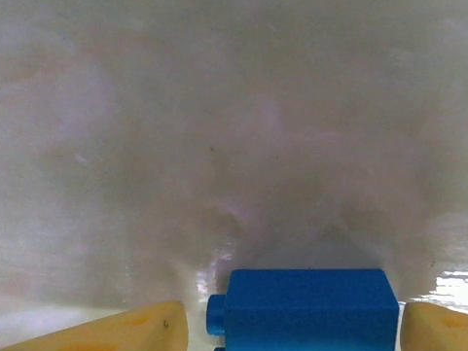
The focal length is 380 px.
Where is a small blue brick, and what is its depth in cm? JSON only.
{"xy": [309, 333], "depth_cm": 8.4}
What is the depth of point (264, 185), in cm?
8.9
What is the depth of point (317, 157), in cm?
8.7
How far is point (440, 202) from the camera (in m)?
0.091
